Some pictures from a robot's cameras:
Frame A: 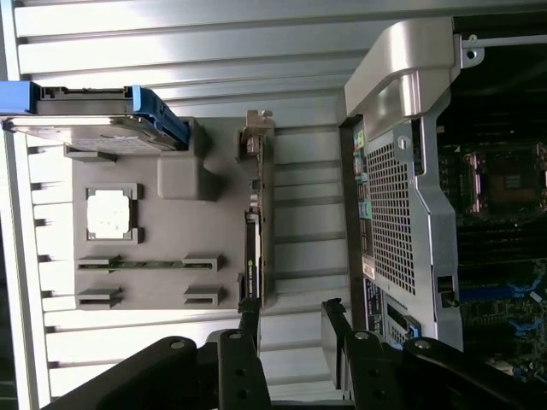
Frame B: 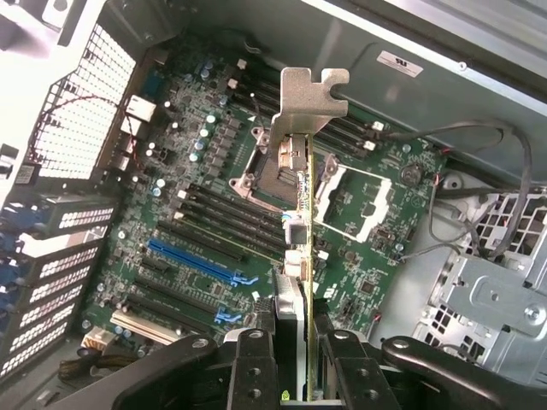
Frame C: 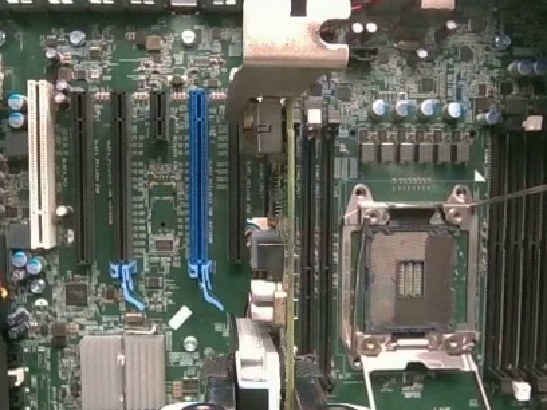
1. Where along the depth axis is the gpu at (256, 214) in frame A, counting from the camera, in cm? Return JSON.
{"answer_cm": 29.3}
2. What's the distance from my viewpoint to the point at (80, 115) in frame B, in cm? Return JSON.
{"answer_cm": 24.8}
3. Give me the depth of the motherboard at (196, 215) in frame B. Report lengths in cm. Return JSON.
{"answer_cm": 33.5}
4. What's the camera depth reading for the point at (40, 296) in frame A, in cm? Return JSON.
{"answer_cm": 37.2}
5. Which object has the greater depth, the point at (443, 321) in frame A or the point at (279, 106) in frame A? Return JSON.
{"answer": "point at (279, 106) in frame A"}
